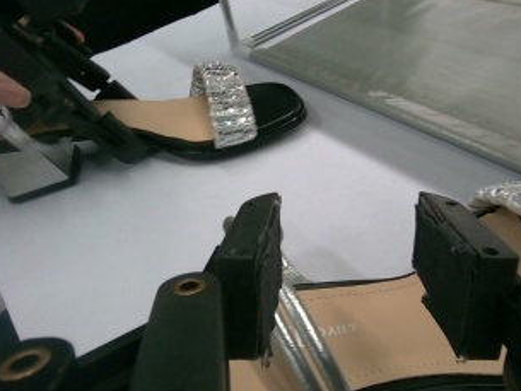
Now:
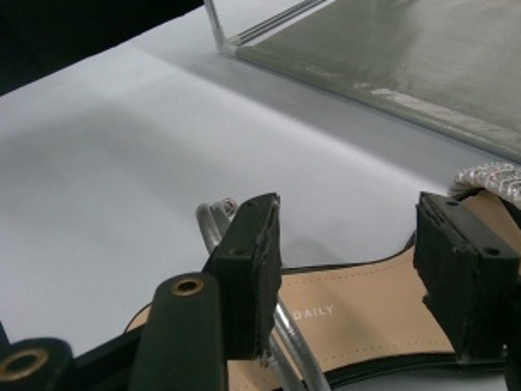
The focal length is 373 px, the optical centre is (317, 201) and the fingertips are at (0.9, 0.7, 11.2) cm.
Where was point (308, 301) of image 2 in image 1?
[330, 318]
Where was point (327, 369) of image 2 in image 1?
[353, 389]
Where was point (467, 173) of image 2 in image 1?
[487, 191]
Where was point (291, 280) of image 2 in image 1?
[312, 296]
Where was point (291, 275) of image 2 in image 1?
[312, 290]
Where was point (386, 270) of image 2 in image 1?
[406, 288]
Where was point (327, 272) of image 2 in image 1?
[346, 288]
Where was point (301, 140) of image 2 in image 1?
[316, 148]
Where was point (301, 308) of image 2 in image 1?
[325, 324]
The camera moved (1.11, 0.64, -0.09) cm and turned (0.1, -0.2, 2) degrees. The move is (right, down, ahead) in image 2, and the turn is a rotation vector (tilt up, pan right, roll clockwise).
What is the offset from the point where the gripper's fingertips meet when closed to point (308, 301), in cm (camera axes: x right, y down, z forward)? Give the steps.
Same point in image 1: (330, 318)
Lens distortion: small
Without the rotation = (330, 318) rotated by (-0.1, 0.2, -2) degrees = (335, 318)
Disparity in x = 335 − 308 = 27 px
Pixels from centre = 335 − 317 = 18 px
Depth = (focal length × move right − pixels from centre × move ahead) / disparity = (373 × 1.11 − 18 × (-0.09)) / 27 = (414.03 − (-1.62)) / 27 = 415.65 / 27 = 15.4 cm
Right of the camera = (x − centre x) × depth / focal length = (308 − 317) × 15.4 / 373 = -0.4 cm
Down from the camera = (y − centre y) × depth / focal length = (301 − 201) × 15.4 / 373 = 4.1 cm
Offset = (right, down, depth) − fingertips = (-0.4, 4.1, 15.4) − (0.9, 0.7, 11.2) = (-1.3, 3.4, 4.2) cm
Is that point where the fingertips would close? no
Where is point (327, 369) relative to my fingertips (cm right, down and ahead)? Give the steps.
Same point in image 1: (353, 389)
Lens distortion: small
Without the rotation = (353, 389) rotated by (-0.1, 0.2, -2) degrees = (361, 388)
Disparity in x = 361 − 327 = 34 px
Pixels from centre = 361 − 317 = 44 px
Depth = (focal length × move right − pixels from centre × move ahead) / disparity = (373 × 1.11 − 44 × (-0.09)) / 34 = (414.03 − (-3.96)) / 34 = 417.99 / 34 = 12.3 cm
Right of the camera = (x − centre x) × depth / focal length = (327 − 317) × 12.3 / 373 = 0.3 cm
Down from the camera = (y − centre y) × depth / focal length = (369 − 201) × 12.3 / 373 = 5.5 cm
Offset = (right, down, depth) − fingertips = (0.3, 5.5, 12.3) − (0.9, 0.7, 11.2) = (-0.6, 4.8, 1.1) cm
Is that point where the fingertips would close? no
